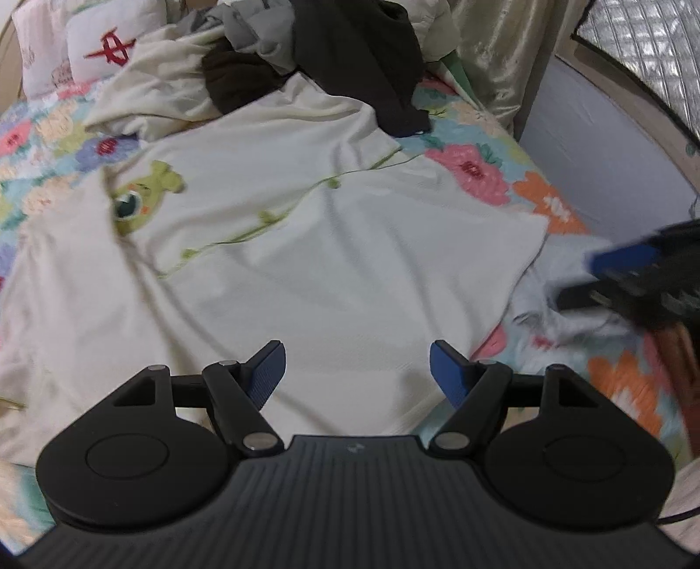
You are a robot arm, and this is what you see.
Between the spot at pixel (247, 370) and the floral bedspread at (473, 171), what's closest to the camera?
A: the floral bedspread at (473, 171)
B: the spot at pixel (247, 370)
B: the spot at pixel (247, 370)
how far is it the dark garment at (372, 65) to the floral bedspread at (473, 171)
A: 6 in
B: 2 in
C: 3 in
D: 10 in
D: 10 in
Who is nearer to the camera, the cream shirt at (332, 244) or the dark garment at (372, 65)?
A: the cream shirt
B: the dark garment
A: the cream shirt
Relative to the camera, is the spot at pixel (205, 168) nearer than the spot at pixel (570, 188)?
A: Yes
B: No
A: Yes
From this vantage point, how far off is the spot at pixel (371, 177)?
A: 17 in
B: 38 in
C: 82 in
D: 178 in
A: 17 in
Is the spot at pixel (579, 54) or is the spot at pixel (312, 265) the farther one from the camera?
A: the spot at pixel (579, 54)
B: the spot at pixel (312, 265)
A: the spot at pixel (579, 54)
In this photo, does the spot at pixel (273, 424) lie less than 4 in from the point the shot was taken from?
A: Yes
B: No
B: No
